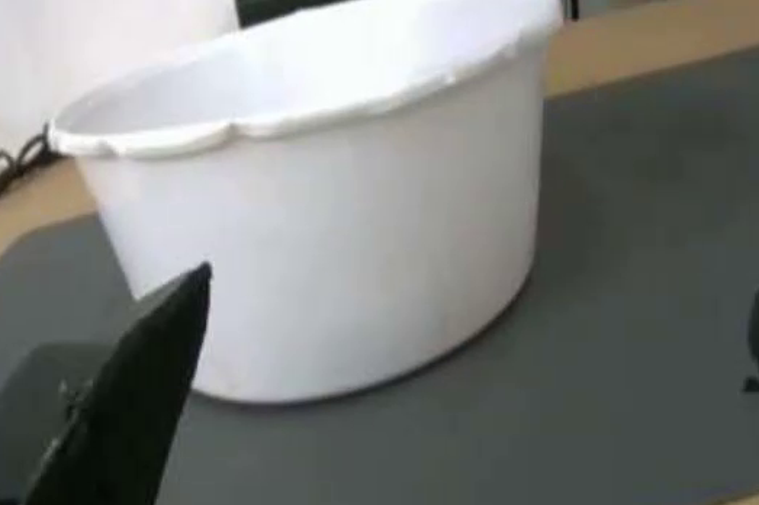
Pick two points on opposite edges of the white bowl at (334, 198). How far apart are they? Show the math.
True span ≈ 17.4 cm
Opposite edges: (122, 269), (542, 130)
Span in pixels = sqrt((542 - 122)^2 + (269 - 130)^2) = 442 px
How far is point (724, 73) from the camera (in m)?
0.515
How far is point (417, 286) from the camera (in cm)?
25.8
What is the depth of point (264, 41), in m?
0.415
